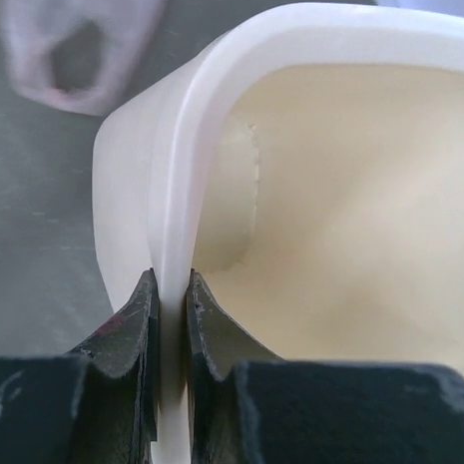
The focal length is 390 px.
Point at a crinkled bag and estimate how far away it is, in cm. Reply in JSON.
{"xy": [39, 15], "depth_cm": 37.0}
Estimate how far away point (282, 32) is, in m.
0.109
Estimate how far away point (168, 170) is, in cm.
11.1
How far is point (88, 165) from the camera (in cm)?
39.9
